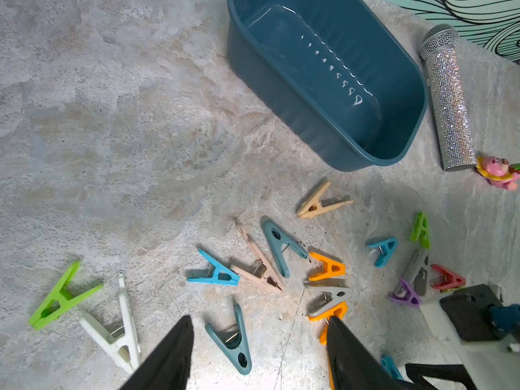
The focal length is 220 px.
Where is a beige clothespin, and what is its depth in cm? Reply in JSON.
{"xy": [311, 208], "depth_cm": 25.9}
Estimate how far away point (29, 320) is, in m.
0.162
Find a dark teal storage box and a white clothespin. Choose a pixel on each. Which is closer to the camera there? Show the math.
Dark teal storage box: pixel (313, 51), depth ≈ 30.6 cm
White clothespin: pixel (127, 359), depth ≈ 18.2 cm
Depths: 18.2 < 30.6
Closer: white clothespin
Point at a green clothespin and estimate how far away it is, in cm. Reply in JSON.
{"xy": [46, 313], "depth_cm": 17.0}
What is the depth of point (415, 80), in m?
0.282
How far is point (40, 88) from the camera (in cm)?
19.7
